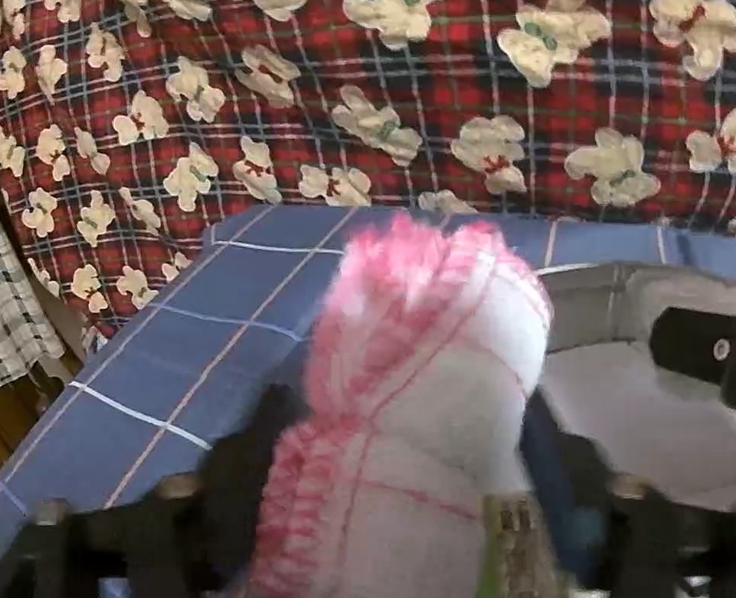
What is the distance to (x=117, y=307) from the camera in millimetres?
638

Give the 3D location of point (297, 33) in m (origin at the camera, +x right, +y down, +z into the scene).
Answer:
(-0.058, -0.204, 0.317)

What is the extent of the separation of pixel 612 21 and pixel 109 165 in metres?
0.56

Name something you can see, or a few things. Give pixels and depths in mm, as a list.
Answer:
- round metal basin (600, 282): 210 mm
- green packet (523, 596): 105 mm

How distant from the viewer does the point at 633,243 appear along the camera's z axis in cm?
31.8

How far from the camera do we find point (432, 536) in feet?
0.31

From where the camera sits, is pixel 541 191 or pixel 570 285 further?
pixel 541 191

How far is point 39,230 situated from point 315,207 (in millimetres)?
465

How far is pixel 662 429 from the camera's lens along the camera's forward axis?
178 millimetres

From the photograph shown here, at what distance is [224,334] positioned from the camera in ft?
0.99

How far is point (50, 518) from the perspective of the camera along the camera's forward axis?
6.8 centimetres

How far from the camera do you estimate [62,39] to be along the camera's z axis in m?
0.42

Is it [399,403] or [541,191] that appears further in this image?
[541,191]

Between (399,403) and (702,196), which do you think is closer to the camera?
(399,403)

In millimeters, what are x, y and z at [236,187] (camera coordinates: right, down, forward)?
(-144, -118, 483)

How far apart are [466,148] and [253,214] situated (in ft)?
0.73

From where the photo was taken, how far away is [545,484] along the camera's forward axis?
88 mm

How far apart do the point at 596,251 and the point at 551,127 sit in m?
0.10
